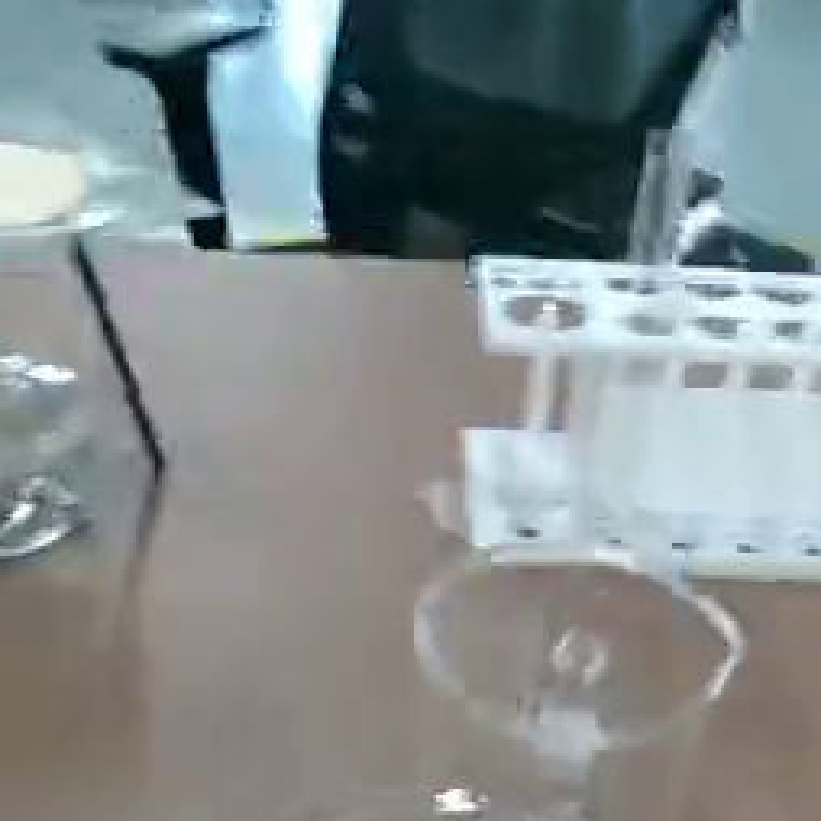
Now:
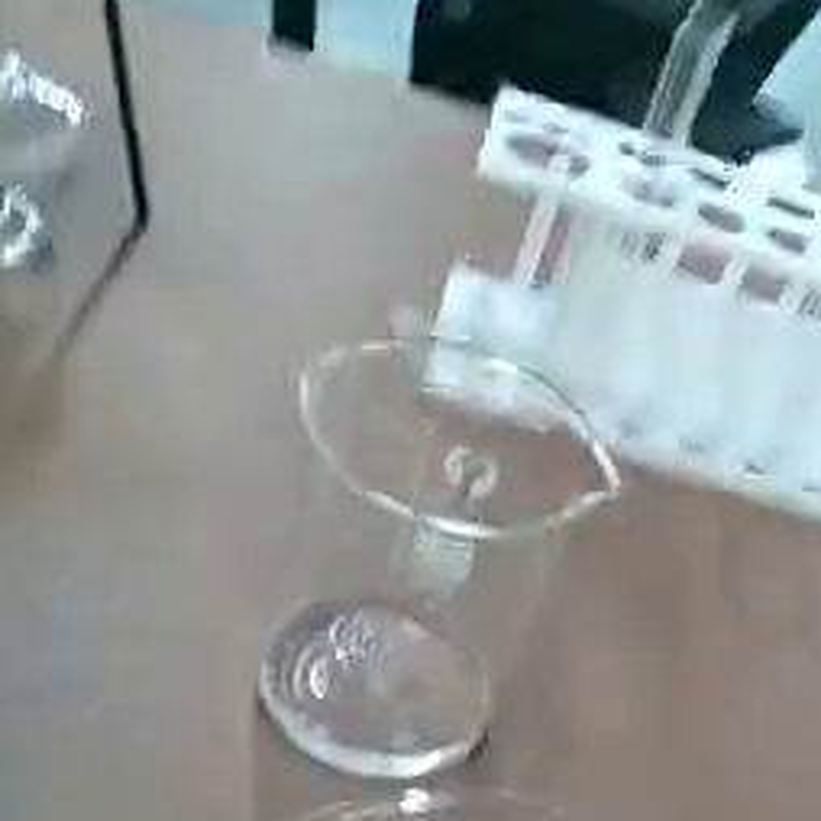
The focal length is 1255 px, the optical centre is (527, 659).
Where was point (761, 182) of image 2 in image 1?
[751, 279]
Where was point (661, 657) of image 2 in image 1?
[789, 772]
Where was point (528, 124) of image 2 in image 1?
[518, 286]
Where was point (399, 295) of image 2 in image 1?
[423, 470]
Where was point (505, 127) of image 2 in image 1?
[498, 294]
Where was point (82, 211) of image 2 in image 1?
[103, 473]
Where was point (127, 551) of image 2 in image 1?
[249, 811]
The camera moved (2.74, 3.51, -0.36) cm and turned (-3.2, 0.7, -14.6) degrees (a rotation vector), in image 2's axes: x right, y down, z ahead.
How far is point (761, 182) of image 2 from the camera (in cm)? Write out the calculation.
Same point in image 1: (751, 279)
Lens distortion: small
With the camera's turn undone = (751, 279) rotated by (3.2, -0.7, 14.6) degrees = (838, 271)
Shift in y = 271 - 182 = 89 px
Pixels from centre = 271 - 659 = -388 px
Depth = (focal length × move down - pixels from centre × move ahead) / shift = (1255 × 3.51 - (-388) × (-0.36)) / 89 = (4405.05 - 139.68) / 89 = 4265.37 / 89 = 47.9 cm
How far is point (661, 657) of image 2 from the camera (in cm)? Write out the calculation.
Same point in image 1: (789, 772)
Lens distortion: small
With the camera's turn undone = (789, 772) rotated by (3.2, -0.7, 14.6) degrees = (744, 762)
Shift in y = 762 - 657 = 105 px
Pixels from centre = 762 - 659 = 103 px
Depth = (focal length × move down - pixels from centre × move ahead) / shift = (1255 × 3.51 - 103 × (-0.36)) / 105 = (4405.05 - (-37.08)) / 105 = 4442.13 / 105 = 42.3 cm
